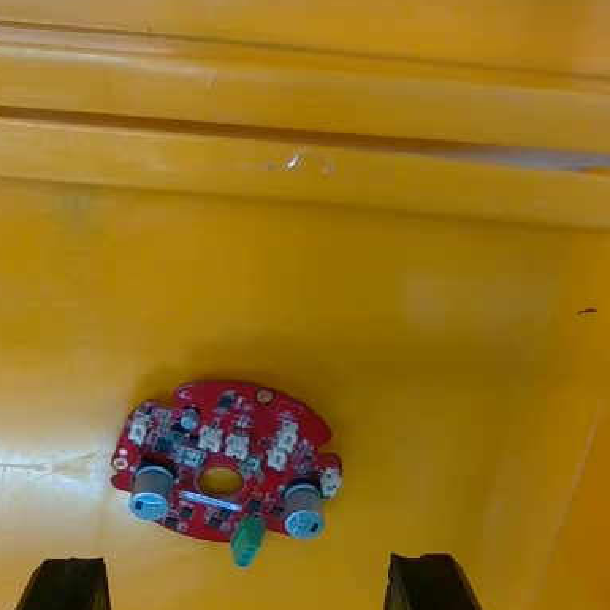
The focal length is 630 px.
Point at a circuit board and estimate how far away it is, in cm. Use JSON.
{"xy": [255, 441], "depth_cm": 24.4}
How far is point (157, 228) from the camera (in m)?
0.226
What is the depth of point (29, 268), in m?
0.229
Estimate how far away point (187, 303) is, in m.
0.236
